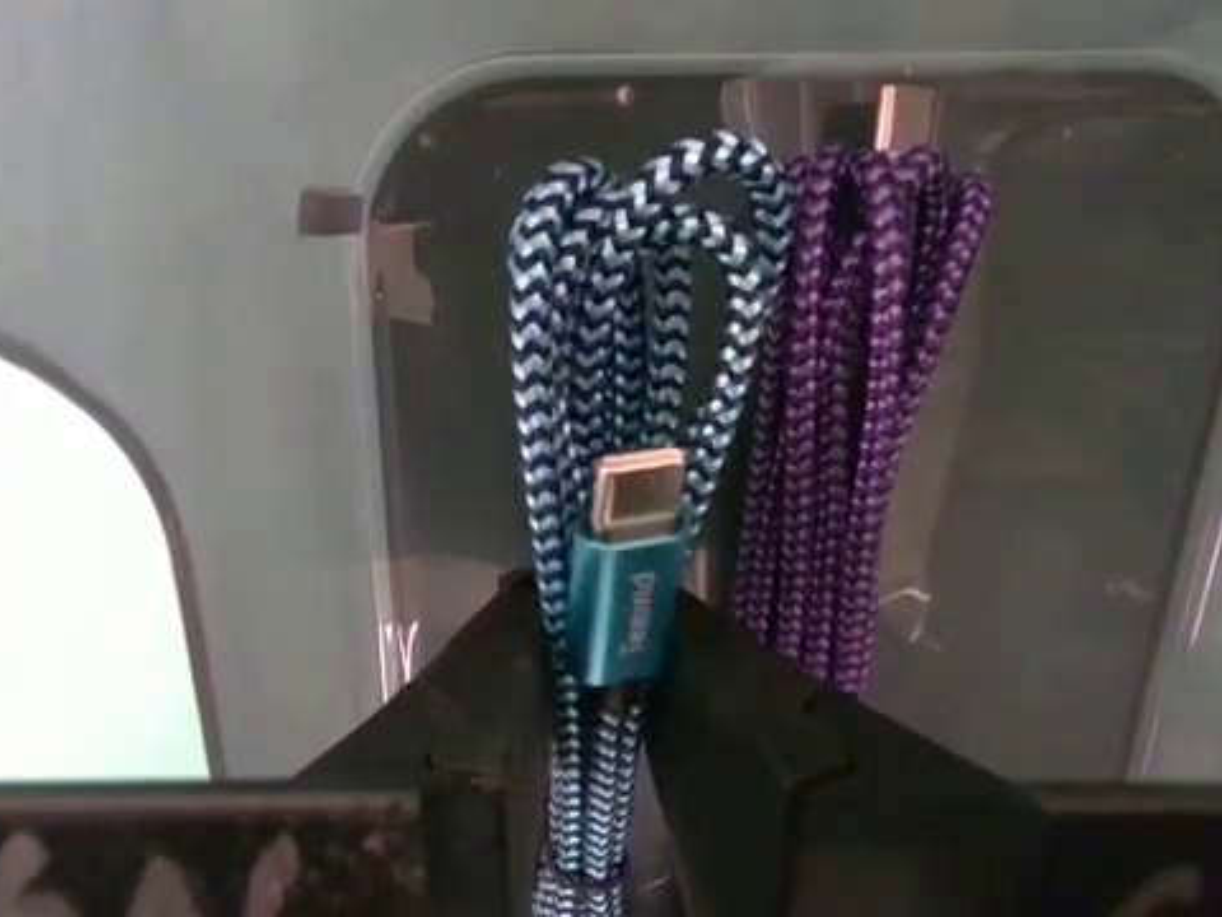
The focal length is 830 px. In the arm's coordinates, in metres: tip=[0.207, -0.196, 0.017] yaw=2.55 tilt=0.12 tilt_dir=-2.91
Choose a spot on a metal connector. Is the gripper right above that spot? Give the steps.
Metal connector: at (632, 497)
Where the gripper would land: (595, 609)
Gap right in the image ≈ -0.001 m
Gap up in the image ≈ 0.022 m
Image right, in the arm's axes = (cos(yaw), sin(yaw)) = (cos(2.55), sin(2.55)) = (-0.830, 0.558)
Image up, in the arm's axes = (-sin(yaw), cos(yaw)) = (-0.558, -0.830)
Move = gap right × image right + gap up × image up = -0.001 × (-0.830, 0.558) + 0.022 × (-0.558, -0.830) = (-0.011, -0.019) m
New position = tip + move = (0.207, -0.196) + (-0.011, -0.019) = (0.196, -0.215) m
Distance to move = √((-0.011)² + (-0.019)²) = 0.022 m
Lined up (within 0.02 m)? 0.022 ≥ 0.02, so no
